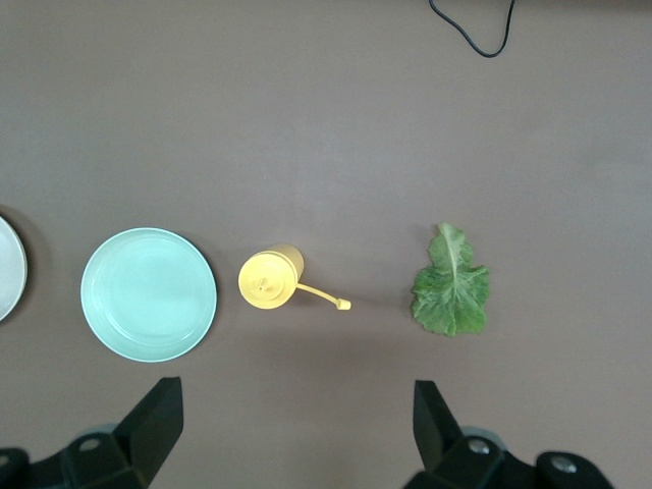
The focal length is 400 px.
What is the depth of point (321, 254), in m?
0.59
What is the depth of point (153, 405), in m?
0.12
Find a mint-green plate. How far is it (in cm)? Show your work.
Position in the image: (148, 282)
Edges: (80, 294), (216, 294)
Apparent span = 216 − 80 = 136 px
Actual span ≈ 19.7 cm
Depth = focal length × actual span ÷ apparent span = 400 × 19.7 ÷ 136 = 57.9 cm
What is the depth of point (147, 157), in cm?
58.4
